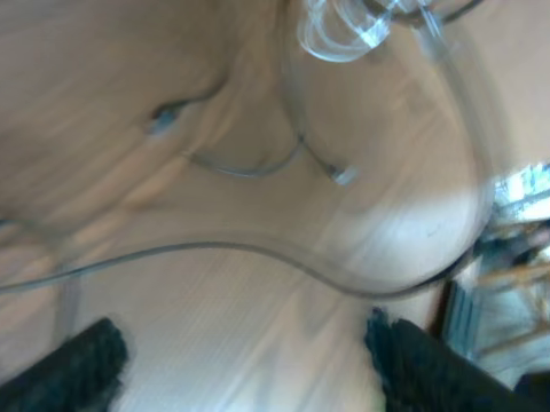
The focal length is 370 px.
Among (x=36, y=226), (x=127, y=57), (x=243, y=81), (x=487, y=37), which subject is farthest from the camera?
(x=487, y=37)

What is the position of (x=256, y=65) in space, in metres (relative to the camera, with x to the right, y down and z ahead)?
(-0.025, -0.185, 0.489)

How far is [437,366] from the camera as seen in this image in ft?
0.234

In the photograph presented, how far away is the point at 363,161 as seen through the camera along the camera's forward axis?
0.554 metres

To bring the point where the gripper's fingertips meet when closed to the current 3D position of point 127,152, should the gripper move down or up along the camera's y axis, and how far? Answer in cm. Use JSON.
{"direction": "up", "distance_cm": 8.4}

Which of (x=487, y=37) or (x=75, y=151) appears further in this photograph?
(x=487, y=37)

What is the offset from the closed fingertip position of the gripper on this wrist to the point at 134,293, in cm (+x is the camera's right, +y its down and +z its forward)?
(-11.3, 4.0, 21.2)

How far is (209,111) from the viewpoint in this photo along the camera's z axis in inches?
16.43

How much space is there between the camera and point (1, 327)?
0.247 metres

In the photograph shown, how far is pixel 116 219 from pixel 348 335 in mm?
285

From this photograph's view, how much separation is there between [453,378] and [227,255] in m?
0.316

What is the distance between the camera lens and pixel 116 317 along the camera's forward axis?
29.3 cm

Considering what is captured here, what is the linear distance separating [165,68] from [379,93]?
0.387m

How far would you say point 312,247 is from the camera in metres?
0.442

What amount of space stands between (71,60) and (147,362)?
11.19 inches

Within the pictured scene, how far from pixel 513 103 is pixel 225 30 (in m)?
0.566

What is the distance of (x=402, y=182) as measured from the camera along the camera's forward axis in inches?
23.44

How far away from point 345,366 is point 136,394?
228 millimetres

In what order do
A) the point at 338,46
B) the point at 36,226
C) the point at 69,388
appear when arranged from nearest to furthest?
the point at 69,388 < the point at 36,226 < the point at 338,46

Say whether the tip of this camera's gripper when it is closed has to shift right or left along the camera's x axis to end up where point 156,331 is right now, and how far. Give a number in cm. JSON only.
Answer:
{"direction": "left", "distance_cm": 9.4}

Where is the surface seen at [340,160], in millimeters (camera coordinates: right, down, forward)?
(91, -63, 523)

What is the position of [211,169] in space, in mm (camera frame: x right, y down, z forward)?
(-68, -38, 394)

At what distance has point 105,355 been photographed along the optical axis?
8.3 centimetres

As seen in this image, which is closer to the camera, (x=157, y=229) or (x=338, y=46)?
(x=157, y=229)

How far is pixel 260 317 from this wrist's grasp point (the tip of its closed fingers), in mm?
287

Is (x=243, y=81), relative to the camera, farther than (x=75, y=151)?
Yes

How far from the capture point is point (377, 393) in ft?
1.405
